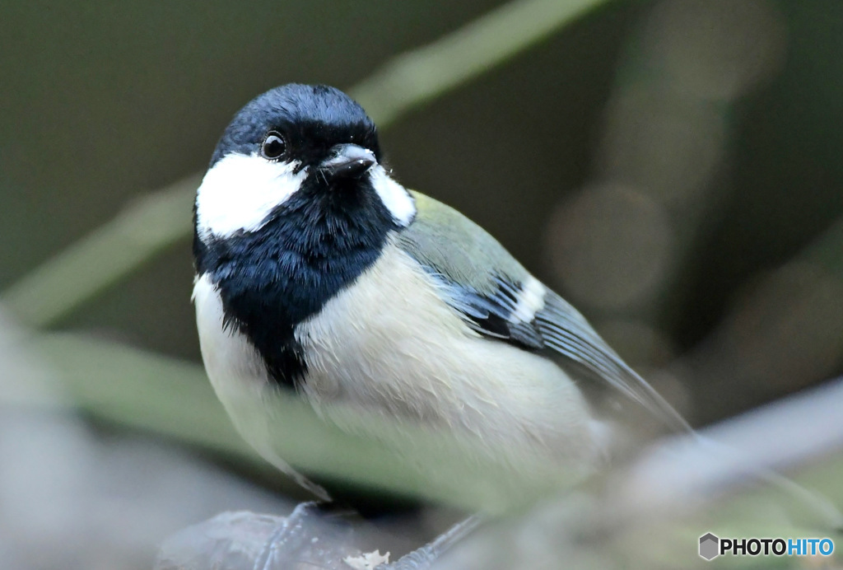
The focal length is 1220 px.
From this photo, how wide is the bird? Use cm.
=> About 4.1 cm across.
